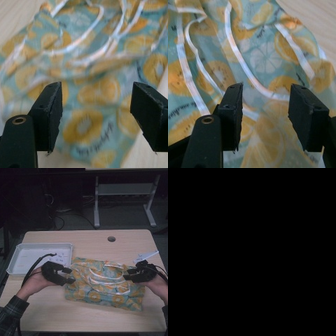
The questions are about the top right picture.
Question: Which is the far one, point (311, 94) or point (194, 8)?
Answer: Point (194, 8).

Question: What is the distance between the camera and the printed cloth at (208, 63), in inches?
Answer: 7.6 inches.

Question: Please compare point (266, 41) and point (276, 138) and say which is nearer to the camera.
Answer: Point (276, 138).

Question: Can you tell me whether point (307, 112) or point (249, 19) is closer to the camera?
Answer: Point (307, 112).

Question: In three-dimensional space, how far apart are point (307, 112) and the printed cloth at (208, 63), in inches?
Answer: 5.9 inches.

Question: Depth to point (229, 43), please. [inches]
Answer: 8.3 inches.

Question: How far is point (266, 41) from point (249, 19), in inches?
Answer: 1.6 inches.

